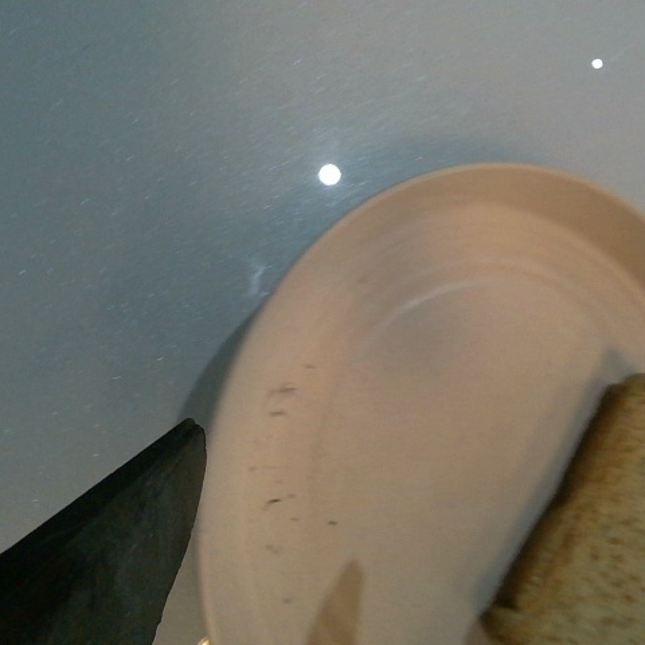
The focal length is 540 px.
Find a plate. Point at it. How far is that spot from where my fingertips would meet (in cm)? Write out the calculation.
Where the fingertips would meet: at (421, 442), depth ~ 10.2 cm
Plate: at (402, 405), depth ~ 18.3 cm
Forward = object depth - fingertip depth = 18.3 - 10.2 = 8.1 cm
Right of the fingertips ~ 0.1 cm
Down from the fingertips ~ 0.4 cm
Straight-line distance = sqrt(forward**2 + right**2 + down**2) = sqrt(8.1**2 + 0.1**2 + 0.4**2) = 8.1 cm
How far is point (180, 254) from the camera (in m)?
0.177
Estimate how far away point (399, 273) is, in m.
0.185
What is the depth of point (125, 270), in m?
0.171
